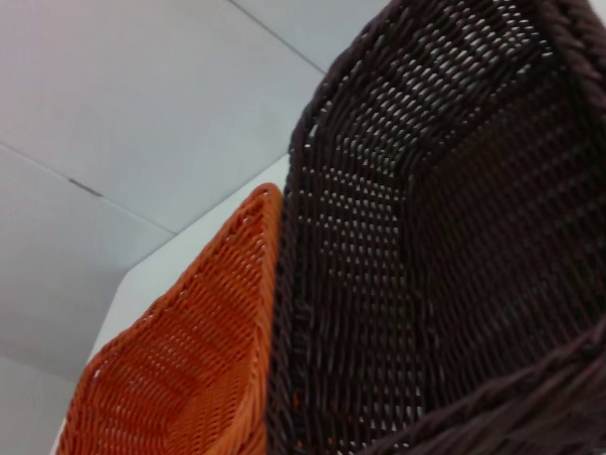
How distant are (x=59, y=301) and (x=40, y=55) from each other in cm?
64.7

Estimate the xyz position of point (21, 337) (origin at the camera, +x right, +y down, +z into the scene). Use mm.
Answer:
(-627, 246, 1386)

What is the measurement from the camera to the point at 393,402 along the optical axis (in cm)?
31.4

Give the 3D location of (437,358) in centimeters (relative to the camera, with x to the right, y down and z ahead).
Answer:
(7.3, 7.2, 33.1)

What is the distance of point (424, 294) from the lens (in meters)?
0.364

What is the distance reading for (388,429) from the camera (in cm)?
30.1

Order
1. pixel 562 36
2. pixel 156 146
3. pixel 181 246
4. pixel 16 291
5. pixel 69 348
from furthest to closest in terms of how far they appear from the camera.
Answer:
pixel 69 348, pixel 16 291, pixel 181 246, pixel 156 146, pixel 562 36

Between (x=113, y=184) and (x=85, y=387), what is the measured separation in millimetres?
340

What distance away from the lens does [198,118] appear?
2.228 ft

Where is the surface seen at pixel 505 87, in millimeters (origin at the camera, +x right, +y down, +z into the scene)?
(128, -89, 384)

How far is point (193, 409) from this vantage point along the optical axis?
534 millimetres

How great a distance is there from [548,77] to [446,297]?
14.8cm

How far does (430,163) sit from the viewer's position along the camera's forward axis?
0.417 meters

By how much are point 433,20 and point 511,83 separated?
0.209 feet

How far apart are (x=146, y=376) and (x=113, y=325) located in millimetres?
396

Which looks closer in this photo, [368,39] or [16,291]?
[368,39]

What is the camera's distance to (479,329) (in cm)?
31.8

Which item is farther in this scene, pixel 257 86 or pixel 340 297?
pixel 257 86

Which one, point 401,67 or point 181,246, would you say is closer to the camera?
point 401,67

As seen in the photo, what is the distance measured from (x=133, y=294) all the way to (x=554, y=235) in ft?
2.391

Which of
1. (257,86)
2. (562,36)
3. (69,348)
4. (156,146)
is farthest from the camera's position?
(69,348)

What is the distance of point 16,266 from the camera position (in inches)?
42.38

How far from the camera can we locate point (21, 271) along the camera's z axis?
1.089m
